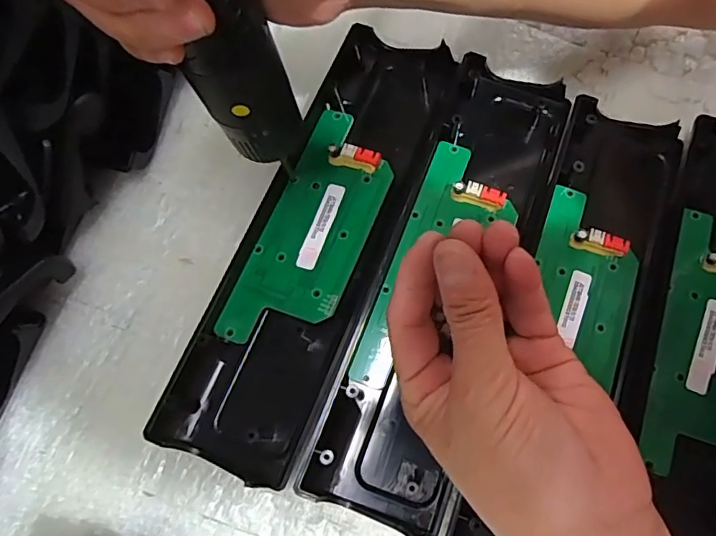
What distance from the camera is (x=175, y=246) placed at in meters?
0.290

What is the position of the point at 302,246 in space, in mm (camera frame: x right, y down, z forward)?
(-28, -11, 272)

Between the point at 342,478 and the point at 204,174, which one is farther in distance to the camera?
the point at 204,174

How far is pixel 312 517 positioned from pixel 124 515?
0.290 feet

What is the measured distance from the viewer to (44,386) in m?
0.275

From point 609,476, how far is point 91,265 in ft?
0.885

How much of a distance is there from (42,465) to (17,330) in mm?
66

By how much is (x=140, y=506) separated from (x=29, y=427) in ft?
0.226

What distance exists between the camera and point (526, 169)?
11.54 inches

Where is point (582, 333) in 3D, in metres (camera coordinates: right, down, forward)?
(0.114, 0.033, 0.246)

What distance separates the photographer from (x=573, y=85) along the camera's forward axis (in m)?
0.298

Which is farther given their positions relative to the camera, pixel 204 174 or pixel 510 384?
pixel 204 174

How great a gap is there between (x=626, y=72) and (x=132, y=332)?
32.1cm

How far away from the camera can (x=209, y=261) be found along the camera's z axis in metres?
0.285

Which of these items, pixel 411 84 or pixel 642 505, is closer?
pixel 642 505

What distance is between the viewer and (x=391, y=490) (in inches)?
9.48

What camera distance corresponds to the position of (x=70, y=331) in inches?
11.10

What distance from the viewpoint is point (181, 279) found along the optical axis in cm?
28.4

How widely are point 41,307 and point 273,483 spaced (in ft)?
0.502

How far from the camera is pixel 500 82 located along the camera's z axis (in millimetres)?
292

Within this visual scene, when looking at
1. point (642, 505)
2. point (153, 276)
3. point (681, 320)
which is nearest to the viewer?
point (642, 505)

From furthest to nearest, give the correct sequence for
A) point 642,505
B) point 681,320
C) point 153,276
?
point 153,276 > point 681,320 > point 642,505

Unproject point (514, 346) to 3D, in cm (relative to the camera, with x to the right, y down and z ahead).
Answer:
(6.2, 3.1, 19.5)
